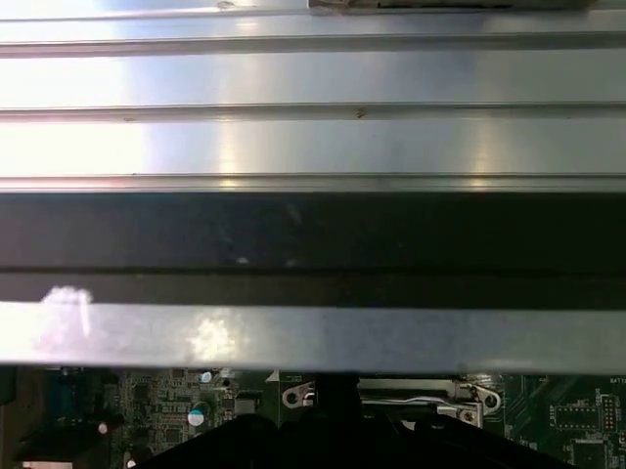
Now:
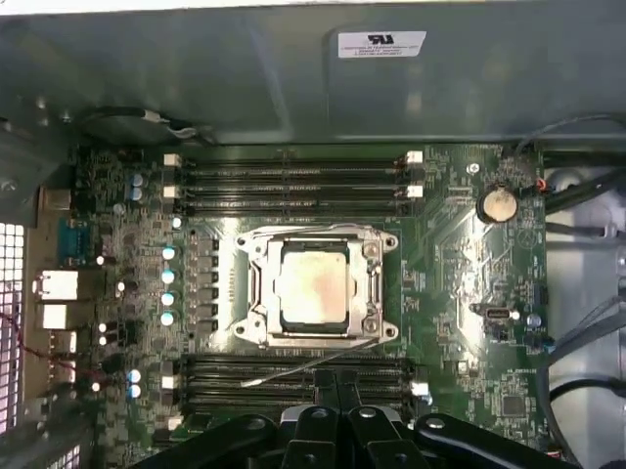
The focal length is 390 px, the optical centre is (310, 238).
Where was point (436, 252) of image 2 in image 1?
[551, 414]
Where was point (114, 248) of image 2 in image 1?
[122, 402]
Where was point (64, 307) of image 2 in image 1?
out of view
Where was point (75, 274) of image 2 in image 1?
[69, 464]
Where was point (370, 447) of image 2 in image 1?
on the gripper
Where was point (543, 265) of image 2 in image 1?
out of view
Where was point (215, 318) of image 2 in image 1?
out of view
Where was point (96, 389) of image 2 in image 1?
out of view
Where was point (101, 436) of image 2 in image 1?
out of view
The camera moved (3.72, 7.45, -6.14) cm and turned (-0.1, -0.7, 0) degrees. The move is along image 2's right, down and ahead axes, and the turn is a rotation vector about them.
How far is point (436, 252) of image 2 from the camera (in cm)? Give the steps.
Same point in image 1: (551, 414)
Lens distortion: small
Without the rotation = (551, 414) rotated by (0.1, 0.7, 0) degrees = (557, 415)
Shift in y = 415 − 252 = 163 px
Pixels from centre = 415 − 238 = 177 px
Depth = (focal length × move down − pixels from centre × move ahead) / shift = (390 × 7.45 − 177 × (-6.14)) / 163 = (2905.5 − (-1086.78)) / 163 = 3992.28 / 163 = 24.5 cm
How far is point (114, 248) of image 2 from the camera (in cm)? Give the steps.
Same point in image 1: (122, 402)
Lens distortion: small
Without the rotation = (122, 402) rotated by (0.1, 0.7, 0) degrees = (128, 400)
Shift in y = 400 − 248 = 152 px
Pixels from centre = 400 − 238 = 162 px
Depth = (focal length × move down − pixels from centre × move ahead) / shift = (390 × 7.45 − 162 × (-6.14)) / 152 = (2905.5 − (-994.68)) / 152 = 3900.18 / 152 = 25.7 cm
